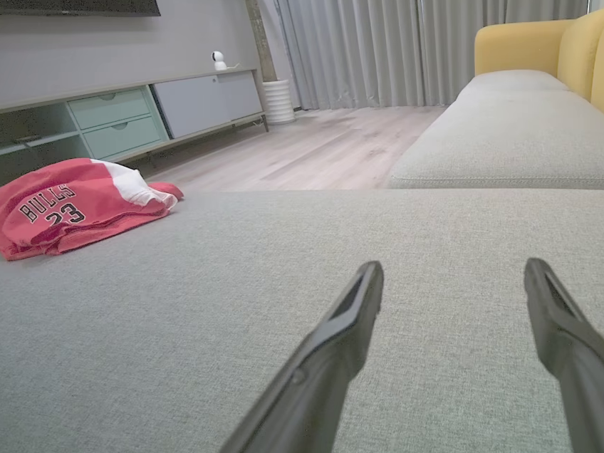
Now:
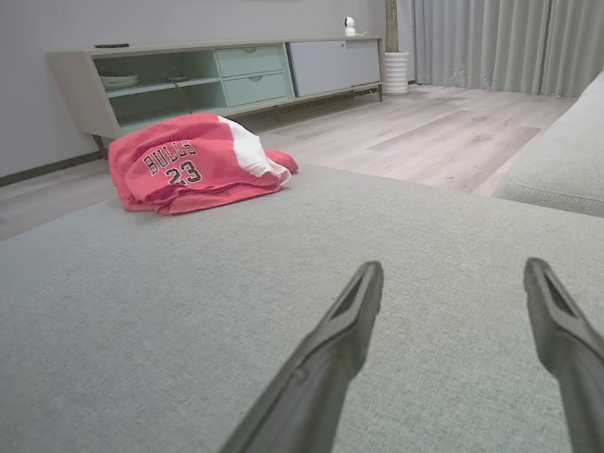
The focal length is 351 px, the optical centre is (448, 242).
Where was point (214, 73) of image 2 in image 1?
[71, 127]
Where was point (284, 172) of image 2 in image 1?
[169, 197]
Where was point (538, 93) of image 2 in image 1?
[424, 105]
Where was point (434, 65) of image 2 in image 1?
[317, 89]
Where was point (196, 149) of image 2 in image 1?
[74, 190]
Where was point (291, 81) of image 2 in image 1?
[162, 123]
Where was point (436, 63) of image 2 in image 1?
[319, 88]
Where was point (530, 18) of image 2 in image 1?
[402, 36]
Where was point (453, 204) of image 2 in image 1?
[334, 197]
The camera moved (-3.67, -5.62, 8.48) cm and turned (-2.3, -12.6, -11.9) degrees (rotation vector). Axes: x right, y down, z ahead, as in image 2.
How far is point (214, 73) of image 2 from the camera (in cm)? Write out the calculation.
Same point in image 1: (71, 127)
Lens distortion: too large to triangulate
Estimated depth ≈ 182.9 cm
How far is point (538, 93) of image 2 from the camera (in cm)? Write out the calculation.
Same point in image 1: (424, 105)
Lens distortion: small
Without the rotation = (424, 105) rotated by (2.3, 12.6, 11.9) degrees = (533, 92)
Parallax in x = 533 − 538 = -5 px, too small to triangulate
Estimated depth ≈ 355.9 cm
